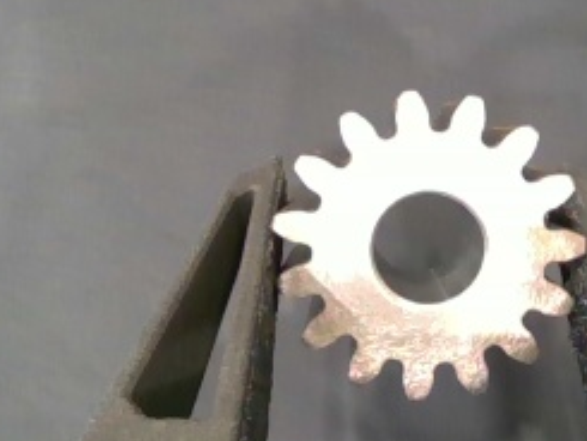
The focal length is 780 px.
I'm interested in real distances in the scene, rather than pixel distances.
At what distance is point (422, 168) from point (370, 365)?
2.8 cm

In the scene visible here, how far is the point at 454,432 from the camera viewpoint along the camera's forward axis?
0.192 m

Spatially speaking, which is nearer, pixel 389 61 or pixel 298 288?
pixel 298 288

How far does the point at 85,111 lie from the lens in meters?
0.192

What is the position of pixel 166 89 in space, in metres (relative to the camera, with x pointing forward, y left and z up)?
(0.191, 0.030, 0.032)

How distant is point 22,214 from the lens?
194mm

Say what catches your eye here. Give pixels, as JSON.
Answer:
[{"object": "smaller gear", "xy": [422, 245]}]

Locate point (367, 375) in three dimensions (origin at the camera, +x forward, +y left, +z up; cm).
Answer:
(10.7, -1.0, -2.1)

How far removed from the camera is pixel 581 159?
18.6 centimetres

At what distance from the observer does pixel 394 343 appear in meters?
0.106

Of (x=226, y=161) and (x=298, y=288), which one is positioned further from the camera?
(x=226, y=161)

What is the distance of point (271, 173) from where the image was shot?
11.2 centimetres

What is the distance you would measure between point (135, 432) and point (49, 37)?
0.140 metres

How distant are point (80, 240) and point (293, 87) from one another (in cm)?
6.4

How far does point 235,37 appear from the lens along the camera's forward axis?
18.9 cm

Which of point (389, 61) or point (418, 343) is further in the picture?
point (389, 61)

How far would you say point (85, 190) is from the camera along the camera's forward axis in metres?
0.193

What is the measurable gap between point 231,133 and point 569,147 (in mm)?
83
